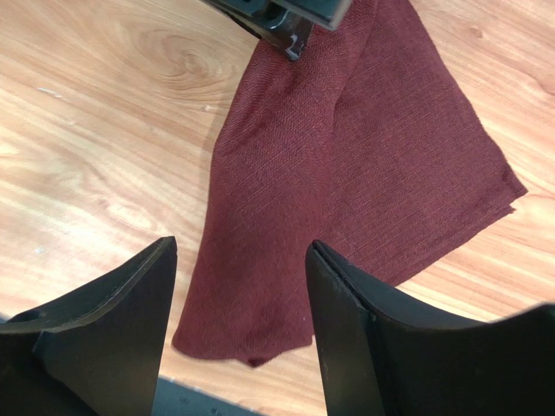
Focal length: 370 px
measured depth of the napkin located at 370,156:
9 inches
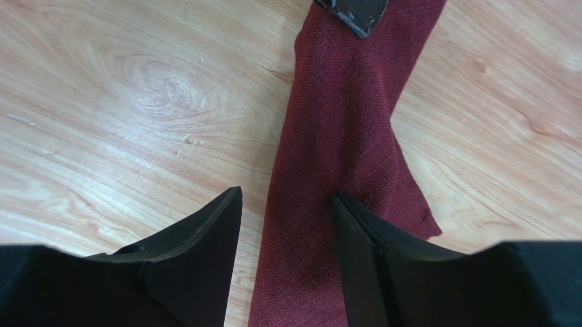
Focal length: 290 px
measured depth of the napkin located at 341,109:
6 inches
